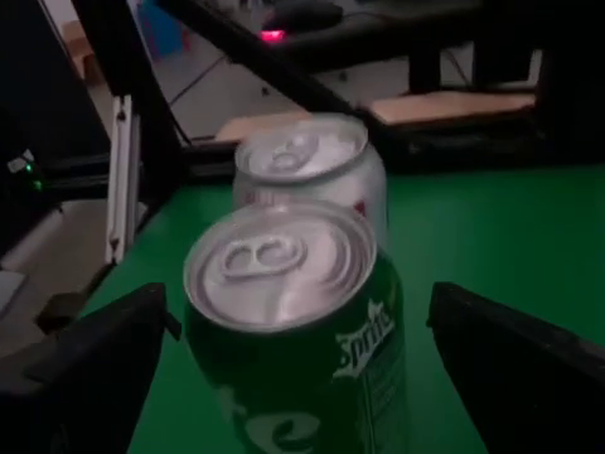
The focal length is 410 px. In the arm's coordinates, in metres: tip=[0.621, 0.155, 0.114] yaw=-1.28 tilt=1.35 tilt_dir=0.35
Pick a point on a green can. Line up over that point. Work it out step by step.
Green can: pixel (290, 333)
Where the gripper would land: (295, 300)
Offset right in the image ≈ -0.001 m
Offset up in the image ≈ -0.016 m
Image right, in the arm's axes = (cos(yaw), sin(yaw)) = (cos(-1.28), sin(-1.28)) = (0.287, -0.958)
Image up, in the arm's axes = (-sin(yaw), cos(yaw)) = (0.958, 0.287)
Move = offset right × image right + offset up × image up = -0.001 × (0.287, -0.958) + (-0.016) × (0.958, 0.287) = (-0.016, -0.004) m
Target = tip + move = (0.621, 0.155) + (-0.016, -0.004) = (0.605, 0.151) m
Distance to move = √((-0.016)² + (-0.004)²) = 0.016 m
Lined up already (within 0.02 m)? 0.016 < 0.02, so yes
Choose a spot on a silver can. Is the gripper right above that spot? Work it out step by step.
Silver can: pixel (311, 157)
Where the gripper would land: (295, 300)
Offset right in the image ≈ 0.014 m
Offset up in the image ≈ 0.073 m
Image right, in the arm's axes = (cos(yaw), sin(yaw)) = (cos(-1.28), sin(-1.28)) = (0.287, -0.958)
Image up, in the arm's axes = (-sin(yaw), cos(yaw)) = (0.958, 0.287)
Move = offset right × image right + offset up × image up = 0.014 × (0.287, -0.958) + 0.073 × (0.958, 0.287) = (0.074, 0.008) m
Target = tip + move = (0.621, 0.155) + (0.074, 0.008) = (0.695, 0.163) m
Distance to move = √(0.074² + 0.008²) = 0.074 m
Lined up (within 0.02 m)? 0.074 ≥ 0.02, so no
